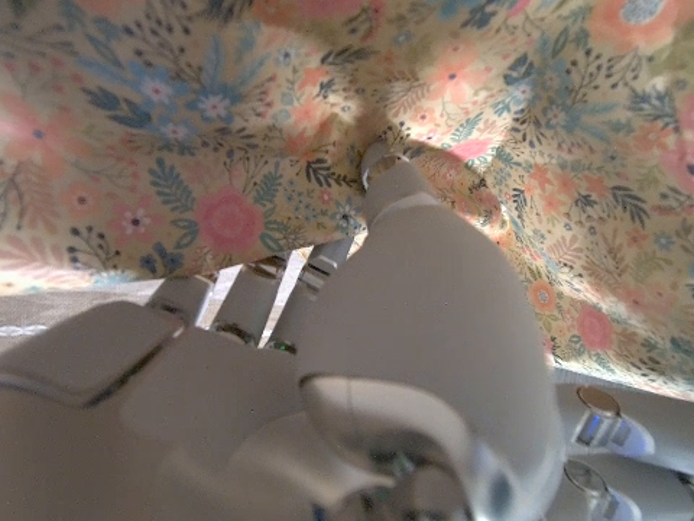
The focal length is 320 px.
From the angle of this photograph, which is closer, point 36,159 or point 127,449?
point 127,449

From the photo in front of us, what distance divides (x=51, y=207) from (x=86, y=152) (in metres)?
0.018

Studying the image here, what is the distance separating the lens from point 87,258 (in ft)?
0.309

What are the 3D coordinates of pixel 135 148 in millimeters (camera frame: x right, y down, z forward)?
(-64, -31, 95)

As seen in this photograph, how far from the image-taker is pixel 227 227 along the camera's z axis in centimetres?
11.0

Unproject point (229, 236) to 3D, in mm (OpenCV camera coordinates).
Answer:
(-41, -8, 110)

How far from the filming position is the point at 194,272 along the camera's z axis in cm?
10.7

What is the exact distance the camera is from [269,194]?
4.47 inches

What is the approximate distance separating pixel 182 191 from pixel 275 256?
0.123 ft

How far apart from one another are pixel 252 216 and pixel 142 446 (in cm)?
7.6

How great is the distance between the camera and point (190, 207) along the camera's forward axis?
10.4cm

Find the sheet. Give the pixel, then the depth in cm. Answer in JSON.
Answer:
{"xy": [151, 174], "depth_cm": 9.8}

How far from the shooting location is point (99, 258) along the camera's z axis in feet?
0.314

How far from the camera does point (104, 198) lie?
9.4cm

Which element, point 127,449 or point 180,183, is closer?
point 127,449

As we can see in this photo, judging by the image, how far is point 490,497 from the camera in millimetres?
47

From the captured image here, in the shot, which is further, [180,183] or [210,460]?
[180,183]

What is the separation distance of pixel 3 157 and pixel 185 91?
0.050 meters
